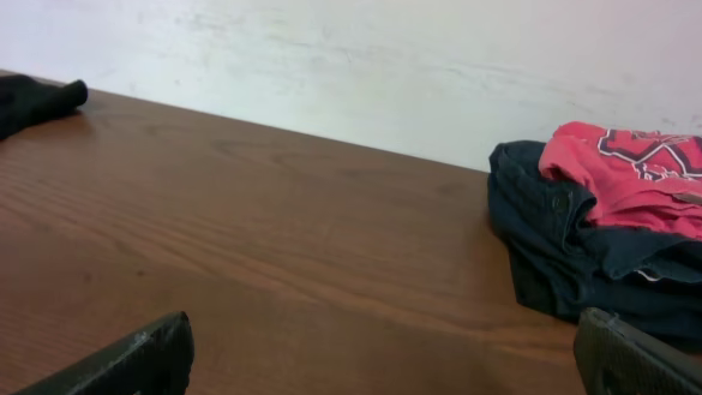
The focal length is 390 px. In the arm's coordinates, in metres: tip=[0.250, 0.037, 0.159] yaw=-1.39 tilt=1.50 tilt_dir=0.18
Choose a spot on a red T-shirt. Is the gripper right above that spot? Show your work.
Red T-shirt: at (667, 183)
Where the gripper would land: below the picture
Gap right in the picture ≈ 0.253 m
Gap up in the picture ≈ 0.236 m
Picture right, in the arm's axes = (cos(yaw), sin(yaw)) = (cos(-1.39), sin(-1.39)) = (0.180, -0.984)
Picture up, in the arm's axes = (-sin(yaw), cos(yaw)) = (0.984, 0.180)
Move = gap right · picture right + gap up · picture up = 0.253 · (0.180, -0.984) + 0.236 · (0.984, 0.180) = (0.278, -0.206) m
Goal = tip + move = (0.250, 0.037) + (0.278, -0.206) = (0.528, -0.169) m
Distance to move = √(0.278² + (-0.206)²) = 0.346 m
Lined up (within 0.02 m)? 0.346 ≥ 0.02, so no
